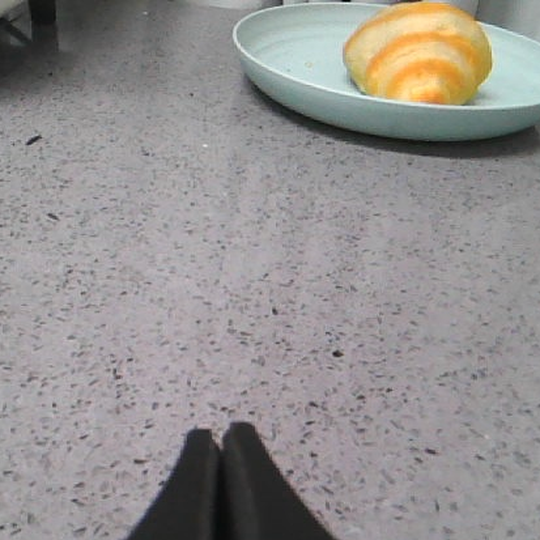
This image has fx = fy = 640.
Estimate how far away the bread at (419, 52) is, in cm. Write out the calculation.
Real size ≈ 8.3 cm
Endpoints: (343, 49), (490, 56)
Apparent size = √((490 − 343)² + (56 − 49)²) = 147 px
Depth = focal length × real size ÷ apparent size = 640 × 8.3 ÷ 147 = 36.1 cm
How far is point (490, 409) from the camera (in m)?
0.19
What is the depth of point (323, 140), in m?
0.34
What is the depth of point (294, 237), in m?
0.26
